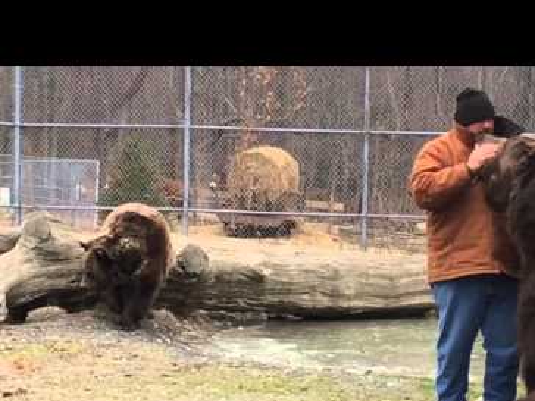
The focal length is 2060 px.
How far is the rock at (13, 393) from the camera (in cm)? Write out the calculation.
Opposite edges: (0, 394), (27, 390)
True size ≈ 21.3 cm
Apparent size = √((27 - 0)² + (394 - 390)²) = 27 px
Distance from the camera = focal length × true size / apparent size = 2060 × 21.3 / 27 = 1625.1 cm
